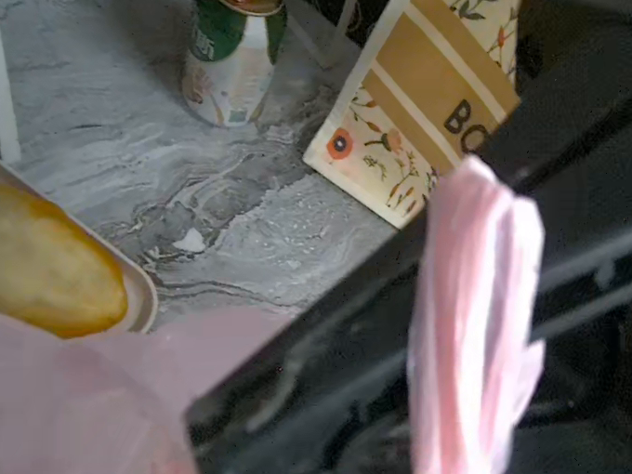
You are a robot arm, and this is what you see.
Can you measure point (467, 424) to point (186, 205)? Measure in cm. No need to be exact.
roughly 47 cm
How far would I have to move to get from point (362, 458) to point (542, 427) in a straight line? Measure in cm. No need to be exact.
roughly 3 cm
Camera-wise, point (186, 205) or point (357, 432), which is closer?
point (357, 432)
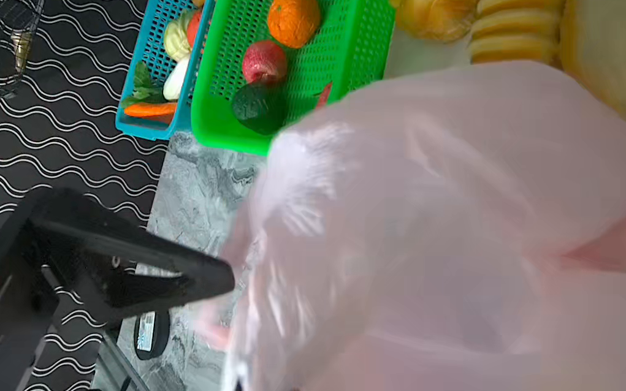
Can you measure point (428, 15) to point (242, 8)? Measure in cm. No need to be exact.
roughly 28 cm
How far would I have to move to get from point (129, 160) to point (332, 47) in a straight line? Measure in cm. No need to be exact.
roughly 51 cm
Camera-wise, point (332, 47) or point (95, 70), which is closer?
point (332, 47)
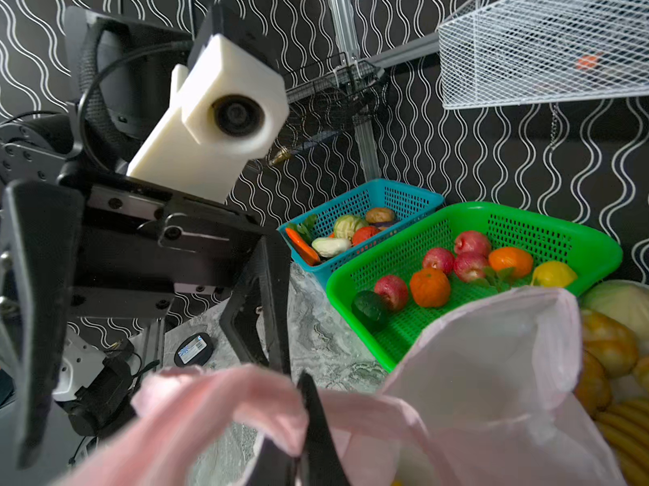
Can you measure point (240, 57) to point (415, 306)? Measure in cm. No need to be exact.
roughly 51 cm
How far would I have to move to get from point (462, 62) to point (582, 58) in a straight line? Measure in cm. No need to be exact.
roughly 13 cm
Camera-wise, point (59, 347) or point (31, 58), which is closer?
point (59, 347)
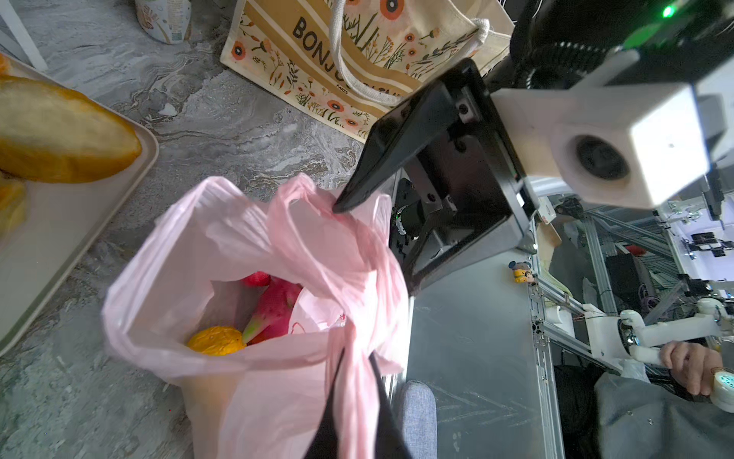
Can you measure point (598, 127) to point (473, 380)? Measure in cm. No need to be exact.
roughly 57 cm
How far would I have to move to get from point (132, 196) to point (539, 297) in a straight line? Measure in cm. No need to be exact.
roughly 94 cm
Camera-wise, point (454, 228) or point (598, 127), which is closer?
point (598, 127)
